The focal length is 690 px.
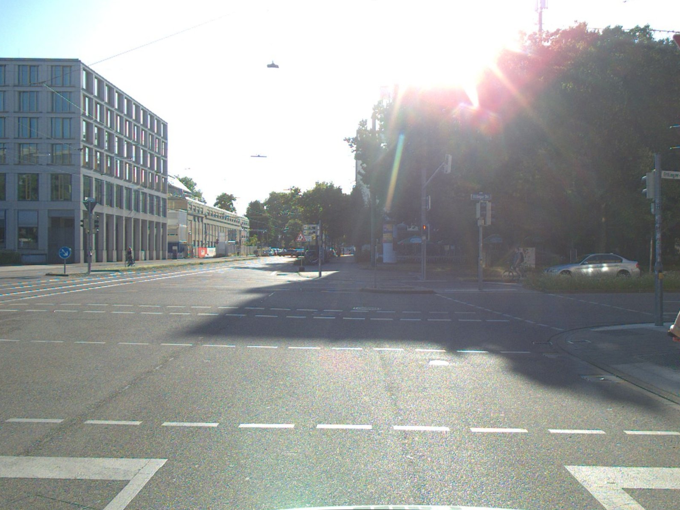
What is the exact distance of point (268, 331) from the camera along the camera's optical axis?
44.5 feet

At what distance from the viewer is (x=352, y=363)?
32.4 ft

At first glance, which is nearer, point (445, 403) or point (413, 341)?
point (445, 403)

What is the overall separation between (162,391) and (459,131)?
41.6 metres

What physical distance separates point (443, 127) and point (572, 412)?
42529 mm

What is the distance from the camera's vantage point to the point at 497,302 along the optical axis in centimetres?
2043

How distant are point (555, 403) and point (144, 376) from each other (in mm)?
4887

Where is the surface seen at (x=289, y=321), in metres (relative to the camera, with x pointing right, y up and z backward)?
(-1.12, -1.41, -15.26)

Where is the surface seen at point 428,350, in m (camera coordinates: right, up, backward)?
(1.45, -1.50, -11.28)

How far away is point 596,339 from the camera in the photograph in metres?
12.4

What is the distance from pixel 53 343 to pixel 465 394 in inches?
276

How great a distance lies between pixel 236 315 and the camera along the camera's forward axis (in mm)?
16269

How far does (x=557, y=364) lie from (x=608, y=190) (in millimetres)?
35791

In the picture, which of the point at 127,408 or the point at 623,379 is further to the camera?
the point at 623,379

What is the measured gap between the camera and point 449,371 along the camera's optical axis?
924 cm

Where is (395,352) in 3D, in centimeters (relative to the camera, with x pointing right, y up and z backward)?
(89, -148, -1093)

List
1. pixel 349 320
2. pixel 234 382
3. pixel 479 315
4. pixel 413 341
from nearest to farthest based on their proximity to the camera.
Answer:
pixel 234 382, pixel 413 341, pixel 349 320, pixel 479 315

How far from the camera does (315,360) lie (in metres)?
10.1

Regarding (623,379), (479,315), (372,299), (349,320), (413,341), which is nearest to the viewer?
(623,379)

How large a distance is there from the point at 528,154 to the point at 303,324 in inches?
1197

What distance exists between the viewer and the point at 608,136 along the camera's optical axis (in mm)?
46343

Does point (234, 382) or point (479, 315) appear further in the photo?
point (479, 315)

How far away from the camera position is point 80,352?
416 inches
